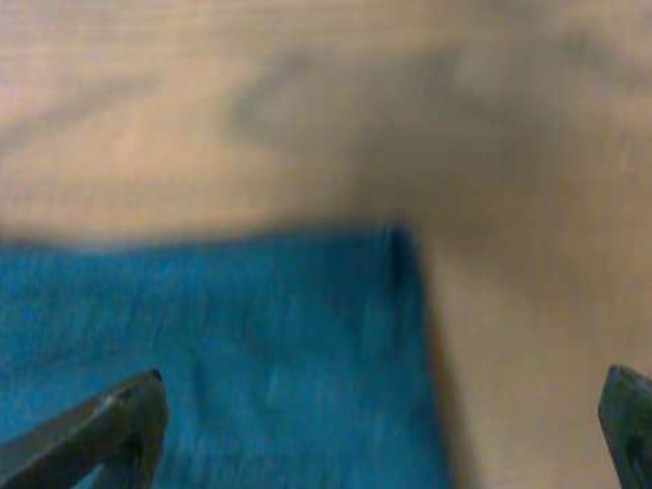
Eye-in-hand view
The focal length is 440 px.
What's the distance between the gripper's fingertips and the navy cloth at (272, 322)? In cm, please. 12.0 centimeters.
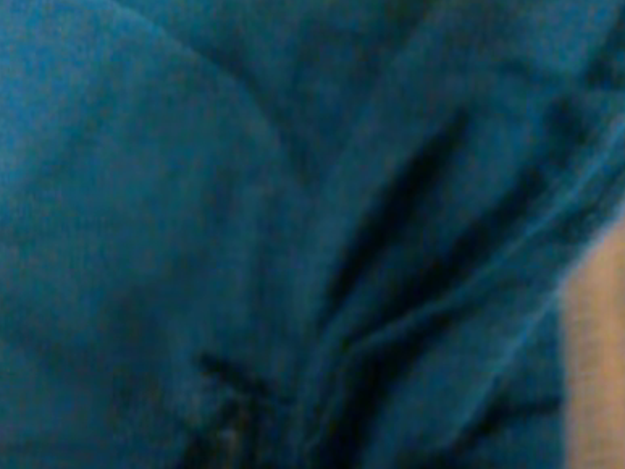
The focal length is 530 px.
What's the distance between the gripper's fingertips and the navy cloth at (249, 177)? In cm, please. 7.2 centimeters.
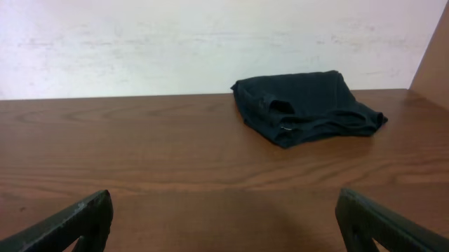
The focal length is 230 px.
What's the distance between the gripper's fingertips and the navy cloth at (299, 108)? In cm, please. 41.1 centimeters.
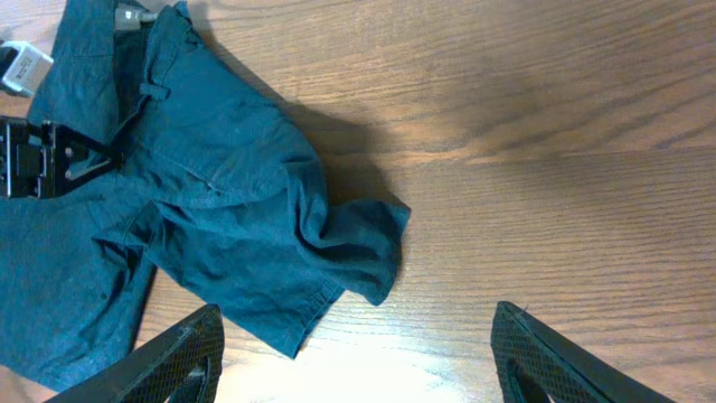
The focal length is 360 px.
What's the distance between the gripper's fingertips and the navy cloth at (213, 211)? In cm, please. 28.1 centimeters.
